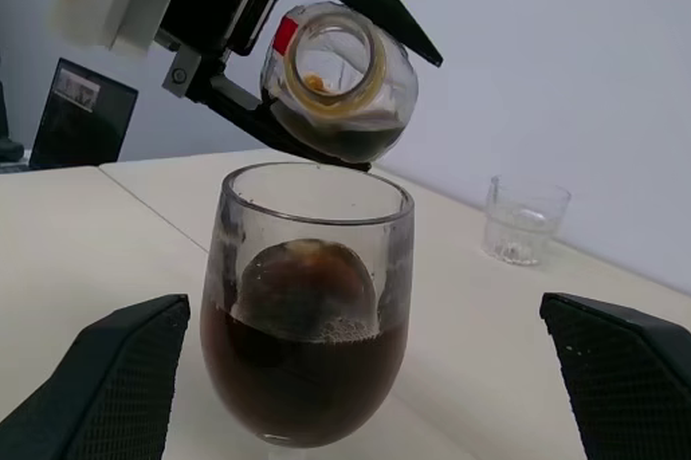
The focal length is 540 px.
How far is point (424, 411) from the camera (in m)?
0.350
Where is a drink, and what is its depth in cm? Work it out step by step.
Pixel: (299, 393)
Edges: (208, 368), (390, 390)
Apparent size = √((390 - 208)² + (390 - 368)²) = 183 px
True size ≈ 6.0 cm
Depth = focal length × true size / apparent size = 540 × 6.0 / 183 = 17.7 cm
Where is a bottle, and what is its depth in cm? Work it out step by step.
Pixel: (336, 44)
Edges: (309, 144), (370, 21)
Apparent size = √((370 - 309)² + (144 - 21)²) = 137 px
True size ≈ 4.5 cm
Depth = focal length × true size / apparent size = 540 × 4.5 / 137 = 17.7 cm
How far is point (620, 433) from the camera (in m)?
0.077
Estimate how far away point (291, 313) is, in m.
0.156
